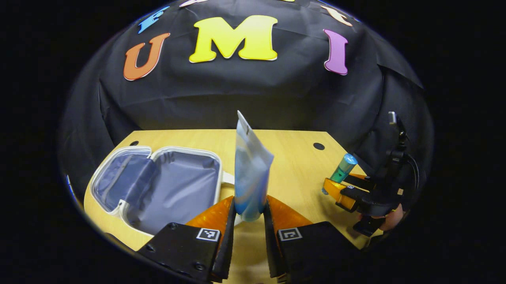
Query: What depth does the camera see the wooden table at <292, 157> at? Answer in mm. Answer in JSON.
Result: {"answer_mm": 423}
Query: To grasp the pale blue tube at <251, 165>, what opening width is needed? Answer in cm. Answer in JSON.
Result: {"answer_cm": 2.8}
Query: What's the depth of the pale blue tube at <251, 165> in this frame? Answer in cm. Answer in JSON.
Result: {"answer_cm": 9.1}
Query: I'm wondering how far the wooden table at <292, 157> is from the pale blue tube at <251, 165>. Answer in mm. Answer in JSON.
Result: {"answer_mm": 364}
